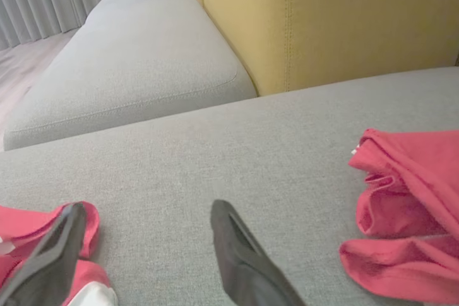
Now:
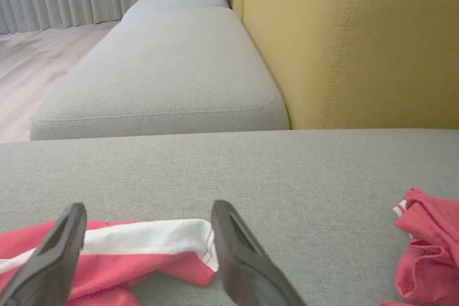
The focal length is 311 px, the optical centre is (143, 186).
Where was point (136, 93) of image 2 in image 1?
[101, 89]
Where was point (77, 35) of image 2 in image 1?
[47, 46]
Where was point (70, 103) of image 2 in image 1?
[38, 110]
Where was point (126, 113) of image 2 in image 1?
[94, 110]
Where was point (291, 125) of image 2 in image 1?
[257, 93]
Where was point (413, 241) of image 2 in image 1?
[369, 177]
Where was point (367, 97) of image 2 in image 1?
[324, 54]
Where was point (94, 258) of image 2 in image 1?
hidden
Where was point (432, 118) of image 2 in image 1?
[393, 64]
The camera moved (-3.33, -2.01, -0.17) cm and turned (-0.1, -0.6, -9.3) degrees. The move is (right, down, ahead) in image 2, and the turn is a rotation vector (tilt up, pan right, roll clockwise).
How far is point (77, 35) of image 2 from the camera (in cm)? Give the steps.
Match in image 1: (47, 46)
Lens distortion: small
Corrected for the turn = (47, 46) rotated by (0.1, 0.6, 9.3) degrees = (74, 32)
Parallax in x = 74 - 77 = -3 px, too small to triangulate
Depth ~ 315.7 cm
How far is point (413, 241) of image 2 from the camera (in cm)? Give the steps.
Match in image 1: (369, 177)
Lens distortion: too large to triangulate
Depth ~ 21.4 cm
